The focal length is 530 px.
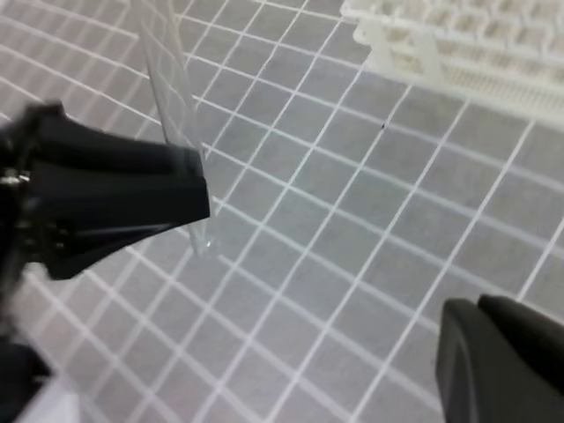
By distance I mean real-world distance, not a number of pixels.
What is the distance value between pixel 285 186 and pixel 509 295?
18.2 cm

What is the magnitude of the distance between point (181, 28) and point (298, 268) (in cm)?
31.0

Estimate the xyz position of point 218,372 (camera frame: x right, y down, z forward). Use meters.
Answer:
(-0.039, 0.106, 0.391)

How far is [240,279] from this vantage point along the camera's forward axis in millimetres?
412

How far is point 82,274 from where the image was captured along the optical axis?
1.594 feet

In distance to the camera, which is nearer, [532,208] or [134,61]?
[532,208]

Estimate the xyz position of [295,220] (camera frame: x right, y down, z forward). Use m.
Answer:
(0.018, -0.005, 0.410)

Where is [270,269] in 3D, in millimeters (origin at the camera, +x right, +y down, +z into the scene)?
(-1, 32, 404)

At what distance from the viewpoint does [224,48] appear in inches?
20.51

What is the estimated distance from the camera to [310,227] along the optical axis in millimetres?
401

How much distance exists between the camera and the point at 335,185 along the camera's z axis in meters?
0.41

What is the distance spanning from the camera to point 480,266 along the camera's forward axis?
0.34m

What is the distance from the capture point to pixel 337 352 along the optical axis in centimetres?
35.8

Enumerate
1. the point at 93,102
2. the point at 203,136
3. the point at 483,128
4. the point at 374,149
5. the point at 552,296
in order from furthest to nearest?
the point at 93,102 > the point at 203,136 > the point at 374,149 > the point at 483,128 > the point at 552,296

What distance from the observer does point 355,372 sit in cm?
34.7

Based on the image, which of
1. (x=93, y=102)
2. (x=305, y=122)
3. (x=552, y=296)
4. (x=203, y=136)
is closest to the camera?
(x=552, y=296)

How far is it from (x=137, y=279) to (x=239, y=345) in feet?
0.39

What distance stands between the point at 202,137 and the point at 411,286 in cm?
23.8

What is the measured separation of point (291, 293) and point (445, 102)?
17.6 cm

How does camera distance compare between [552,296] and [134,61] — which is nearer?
[552,296]

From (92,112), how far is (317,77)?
0.26 m

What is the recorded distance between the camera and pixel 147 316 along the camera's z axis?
43.7cm

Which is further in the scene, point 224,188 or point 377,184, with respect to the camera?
point 224,188
